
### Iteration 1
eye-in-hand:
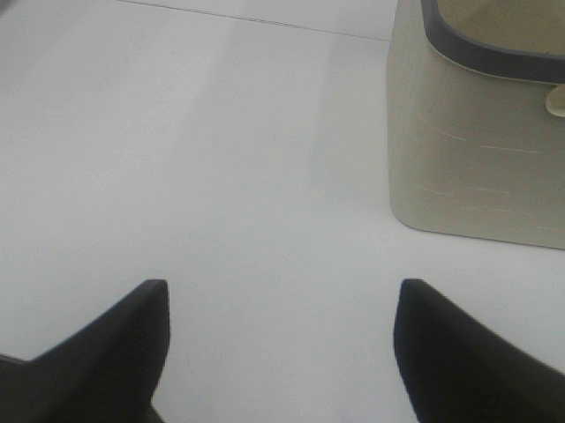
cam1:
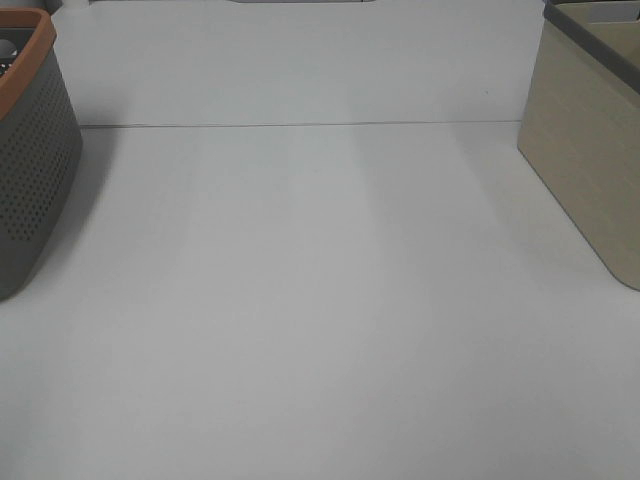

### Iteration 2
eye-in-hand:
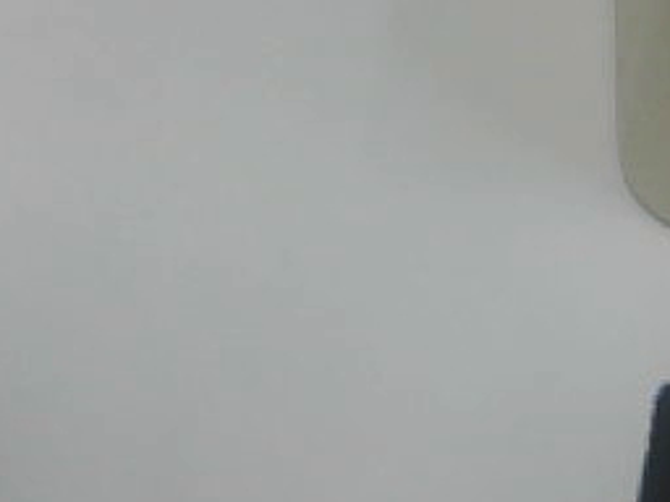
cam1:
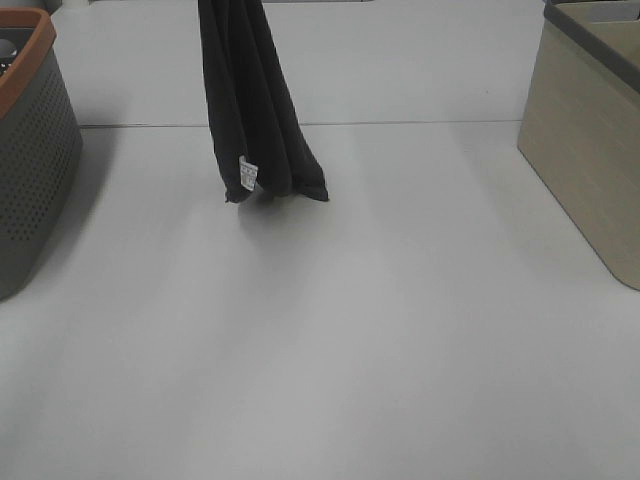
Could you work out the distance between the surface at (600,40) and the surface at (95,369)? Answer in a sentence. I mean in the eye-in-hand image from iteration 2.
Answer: The distance separating the surface at (600,40) and the surface at (95,369) is roughly 23.2 centimetres.
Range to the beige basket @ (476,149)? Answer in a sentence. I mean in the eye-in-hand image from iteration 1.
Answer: Relative to the camera, the beige basket @ (476,149) sits at a depth of 34.2 centimetres.

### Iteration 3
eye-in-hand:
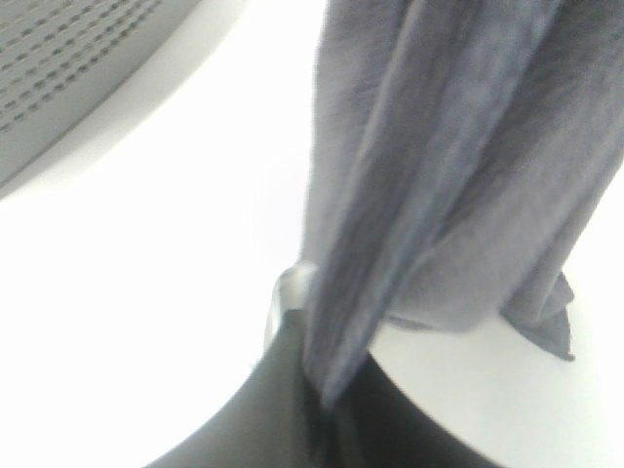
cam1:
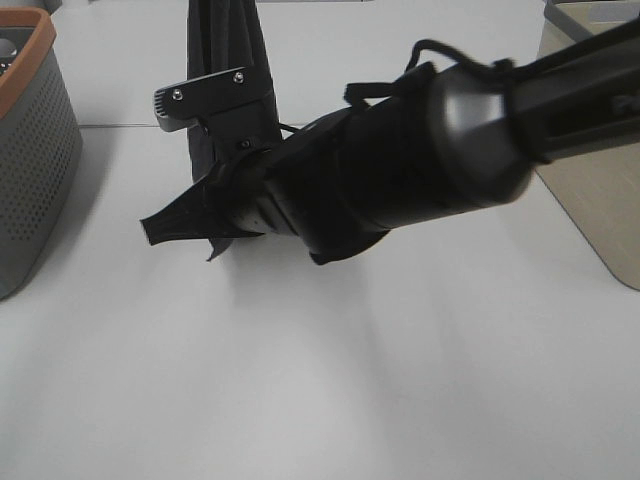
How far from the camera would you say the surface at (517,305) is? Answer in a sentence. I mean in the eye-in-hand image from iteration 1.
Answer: Measured from the camera, the surface at (517,305) is 39.1 centimetres away.
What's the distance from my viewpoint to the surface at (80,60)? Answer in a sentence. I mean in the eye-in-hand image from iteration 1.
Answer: Looking through the camera, the surface at (80,60) is about 61.2 centimetres away.
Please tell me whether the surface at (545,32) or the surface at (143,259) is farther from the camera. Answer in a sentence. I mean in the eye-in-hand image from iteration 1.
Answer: Of the surface at (545,32) and the surface at (143,259), the more remote from the camera is the surface at (545,32).
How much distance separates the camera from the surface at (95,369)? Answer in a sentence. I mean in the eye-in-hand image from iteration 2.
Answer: The surface at (95,369) is at a depth of 40.5 centimetres.
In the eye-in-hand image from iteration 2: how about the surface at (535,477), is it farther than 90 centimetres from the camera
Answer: no
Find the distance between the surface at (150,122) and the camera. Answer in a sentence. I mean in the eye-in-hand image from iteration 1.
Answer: The range from the camera to the surface at (150,122) is 53.5 centimetres.
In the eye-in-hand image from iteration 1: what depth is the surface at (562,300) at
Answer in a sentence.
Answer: The photo places the surface at (562,300) at a depth of 39.5 centimetres.
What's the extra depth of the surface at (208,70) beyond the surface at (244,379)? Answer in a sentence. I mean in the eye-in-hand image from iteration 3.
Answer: Along the optical axis, the surface at (208,70) is offset behind the surface at (244,379) by 10.7 centimetres.
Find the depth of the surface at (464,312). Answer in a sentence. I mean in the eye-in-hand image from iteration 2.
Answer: From the lens, the surface at (464,312) is about 42.4 centimetres away.
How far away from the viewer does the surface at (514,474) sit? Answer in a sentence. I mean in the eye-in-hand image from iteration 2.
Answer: From where the picture was taken, the surface at (514,474) is about 39.2 centimetres away.
